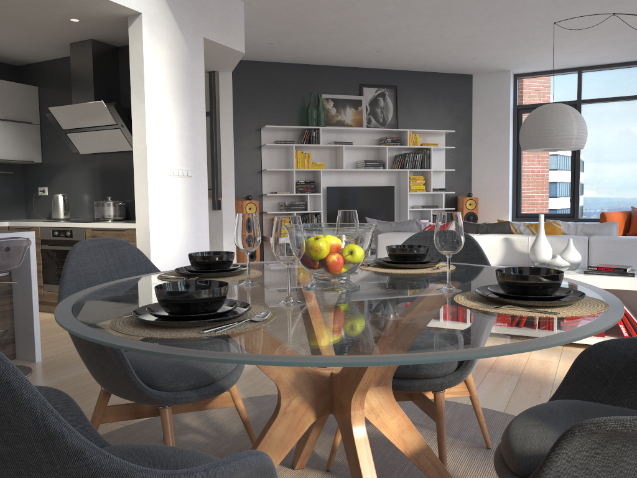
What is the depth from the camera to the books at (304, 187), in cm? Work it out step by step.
Edges: (296, 186), (315, 186)
Real size across the line of sight ≈ 28.2 cm
Apparent size = 315 − 296 = 19 px
Focal length ≈ 550 px
Distance from the camera = focal length × real size ÷ apparent size = 550 × 28.2 ÷ 19 = 816.3 cm
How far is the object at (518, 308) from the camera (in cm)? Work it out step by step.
Edges: (487, 307), (558, 312)
Real size across the line of sight ≈ 17.8 cm
Apparent size = √((558 − 487)² + (312 − 307)²) = 71 px
Distance from the camera = focal length × real size ÷ apparent size = 550 × 17.8 ÷ 71 = 137.9 cm
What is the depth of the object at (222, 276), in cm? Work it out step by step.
Edges: (157, 278), (261, 273)
Real size across the line of sight ≈ 36.5 cm
Apparent size = √((261 − 157)² + (278 − 273)²) = 104 px
Distance from the camera = focal length × real size ÷ apparent size = 550 × 36.5 ÷ 104 = 193.0 cm
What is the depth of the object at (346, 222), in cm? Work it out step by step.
Edges: (349, 209), (349, 242)
Real size across the line of sight ≈ 11.5 cm
Apparent size = 242 − 209 = 33 px
Distance from the camera = focal length × real size ÷ apparent size = 550 × 11.5 ÷ 33 = 191.7 cm
